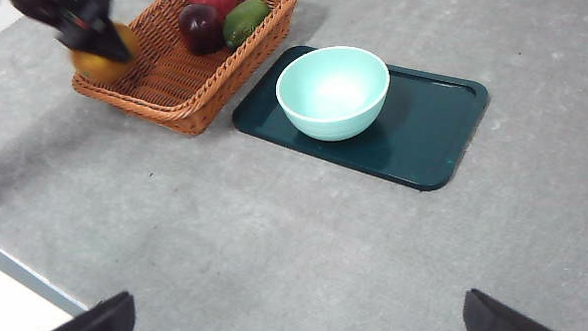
1. how much further does the gripper need to advance to be level with the bowl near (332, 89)
43.0 centimeters
2. Align with the bowl: left or right?
Right
